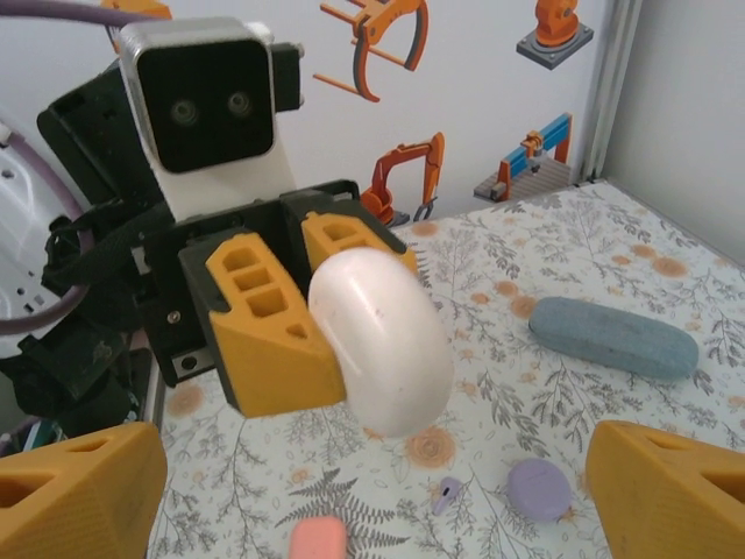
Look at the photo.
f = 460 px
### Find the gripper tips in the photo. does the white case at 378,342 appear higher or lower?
higher

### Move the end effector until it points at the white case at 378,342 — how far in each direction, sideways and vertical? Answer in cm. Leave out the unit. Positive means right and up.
0.1, 1.5

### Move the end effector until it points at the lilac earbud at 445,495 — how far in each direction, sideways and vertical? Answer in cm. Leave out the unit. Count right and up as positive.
5.9, -25.9

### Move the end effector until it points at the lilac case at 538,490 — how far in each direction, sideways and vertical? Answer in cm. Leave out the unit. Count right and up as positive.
13.1, -24.2

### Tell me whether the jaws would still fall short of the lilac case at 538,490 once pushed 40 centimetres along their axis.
no

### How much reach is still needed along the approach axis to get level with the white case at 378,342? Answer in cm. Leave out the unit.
1.5

